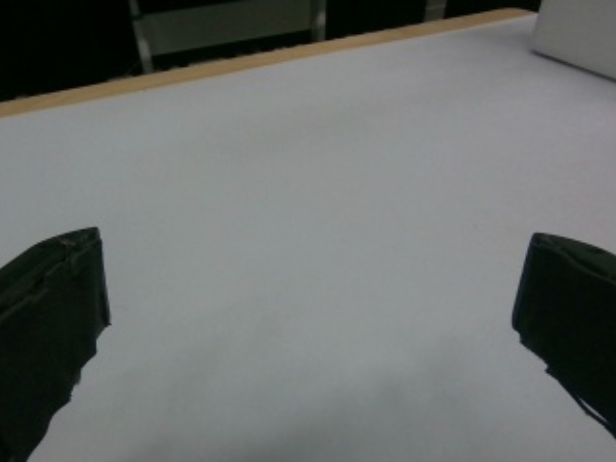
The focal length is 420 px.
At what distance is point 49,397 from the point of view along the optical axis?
0.225 feet

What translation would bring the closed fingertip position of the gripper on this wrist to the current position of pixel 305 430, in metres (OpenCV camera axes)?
(-0.001, 0.065, 0.038)

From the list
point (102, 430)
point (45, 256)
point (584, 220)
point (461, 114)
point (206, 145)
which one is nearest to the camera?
point (45, 256)

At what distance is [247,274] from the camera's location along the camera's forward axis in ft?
0.685

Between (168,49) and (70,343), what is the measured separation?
5.811 feet

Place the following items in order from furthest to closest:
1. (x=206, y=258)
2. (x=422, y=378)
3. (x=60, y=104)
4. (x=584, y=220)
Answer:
1. (x=60, y=104)
2. (x=584, y=220)
3. (x=206, y=258)
4. (x=422, y=378)

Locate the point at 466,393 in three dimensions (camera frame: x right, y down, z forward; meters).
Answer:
(0.060, 0.062, 0.166)

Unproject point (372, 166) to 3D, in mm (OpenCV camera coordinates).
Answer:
(43, -44, 288)

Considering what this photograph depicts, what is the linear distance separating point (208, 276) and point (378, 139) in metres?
0.174

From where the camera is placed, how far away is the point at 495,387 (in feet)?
0.551

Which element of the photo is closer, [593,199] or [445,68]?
[593,199]

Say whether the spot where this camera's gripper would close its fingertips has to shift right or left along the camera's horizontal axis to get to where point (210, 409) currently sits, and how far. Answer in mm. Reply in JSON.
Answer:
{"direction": "left", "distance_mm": 37}

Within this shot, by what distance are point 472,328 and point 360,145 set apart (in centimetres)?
16.2

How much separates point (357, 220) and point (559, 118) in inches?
8.41

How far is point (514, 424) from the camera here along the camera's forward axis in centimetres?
15.7

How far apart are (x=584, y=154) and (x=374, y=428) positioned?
25.5cm

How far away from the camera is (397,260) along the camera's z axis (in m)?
0.220

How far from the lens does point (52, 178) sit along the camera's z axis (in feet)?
0.889

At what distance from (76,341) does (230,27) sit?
1.822 meters

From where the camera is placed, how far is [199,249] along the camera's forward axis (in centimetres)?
22.2

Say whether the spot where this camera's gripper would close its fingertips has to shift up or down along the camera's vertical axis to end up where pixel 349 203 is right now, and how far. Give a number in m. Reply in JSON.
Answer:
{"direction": "up", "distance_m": 0.024}

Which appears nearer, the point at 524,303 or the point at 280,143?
the point at 524,303

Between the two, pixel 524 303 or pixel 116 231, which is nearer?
pixel 524 303

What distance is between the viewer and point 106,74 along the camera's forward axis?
1527 mm

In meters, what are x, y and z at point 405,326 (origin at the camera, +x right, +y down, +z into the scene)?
(0.042, 0.042, 0.189)

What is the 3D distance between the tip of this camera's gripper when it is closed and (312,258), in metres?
0.105

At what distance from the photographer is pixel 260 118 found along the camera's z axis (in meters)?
0.342
